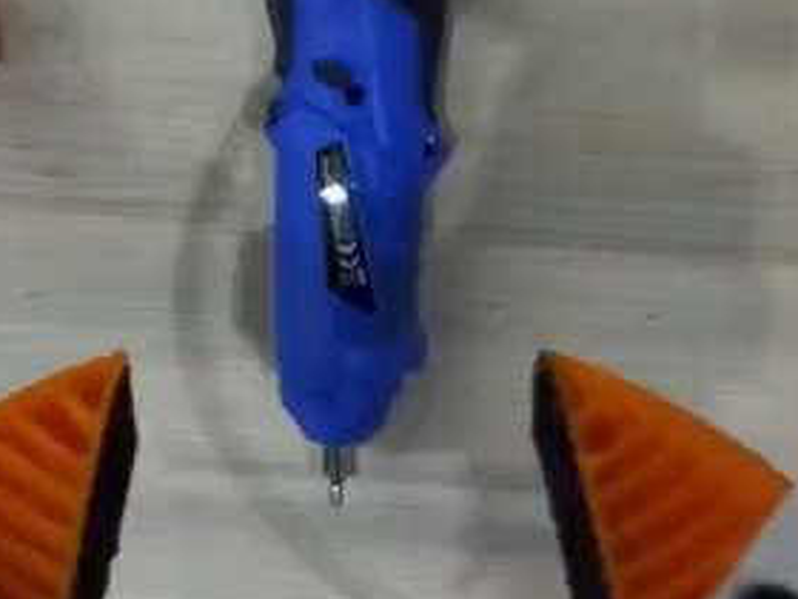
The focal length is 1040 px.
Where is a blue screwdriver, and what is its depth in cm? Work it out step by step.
Position in the image: (349, 146)
Endpoints: (274, 160), (442, 158)
Size in pixels = sqrt((442 - 274)**2 + (160 - 158)**2) = 168 px
Physical size ~ 5.1 cm
Depth = focal length * physical size / size in pixels = 1040 * 5.1 / 168 = 31.6 cm
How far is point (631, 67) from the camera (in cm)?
33.6
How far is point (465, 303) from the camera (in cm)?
35.7
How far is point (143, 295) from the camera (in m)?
0.363
